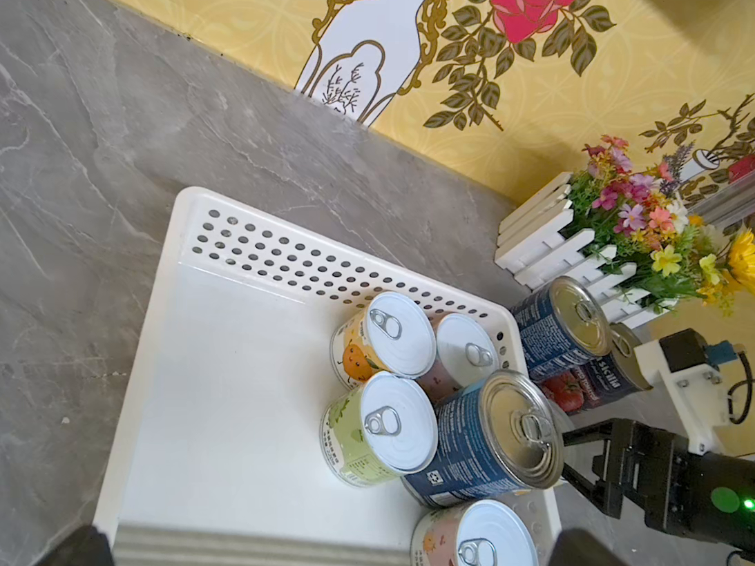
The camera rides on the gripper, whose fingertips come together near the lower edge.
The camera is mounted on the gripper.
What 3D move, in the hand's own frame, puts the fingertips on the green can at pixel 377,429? Move 4.1 centimeters right, 15.7 centimeters down and 20.7 centimeters forward.
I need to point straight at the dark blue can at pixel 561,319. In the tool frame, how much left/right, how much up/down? Shift 23.6 centimeters right and 14.1 centimeters down.
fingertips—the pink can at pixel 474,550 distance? Close to 29.6 centimeters.
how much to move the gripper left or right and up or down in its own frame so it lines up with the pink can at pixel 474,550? To line the gripper up with the pink can at pixel 474,550 in its own frame, it should move 11.1 centimeters right and 22.3 centimeters down.
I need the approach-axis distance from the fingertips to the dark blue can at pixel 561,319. 33.4 centimeters from the fingertips.
